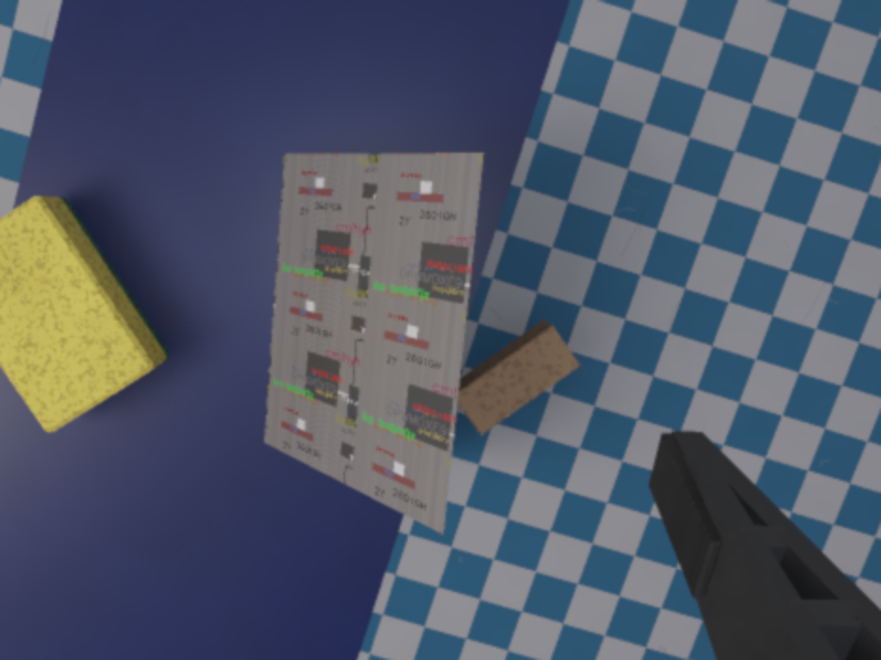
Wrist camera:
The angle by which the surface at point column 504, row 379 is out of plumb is 90 deg.
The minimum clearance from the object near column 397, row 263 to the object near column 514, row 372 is 0.8 cm.
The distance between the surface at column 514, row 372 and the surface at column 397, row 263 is 9.1 cm.
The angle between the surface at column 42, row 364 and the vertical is 90 deg.
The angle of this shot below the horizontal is 81 deg.
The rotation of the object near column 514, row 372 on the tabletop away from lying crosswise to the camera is 36 deg.
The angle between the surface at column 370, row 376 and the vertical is 38 deg.
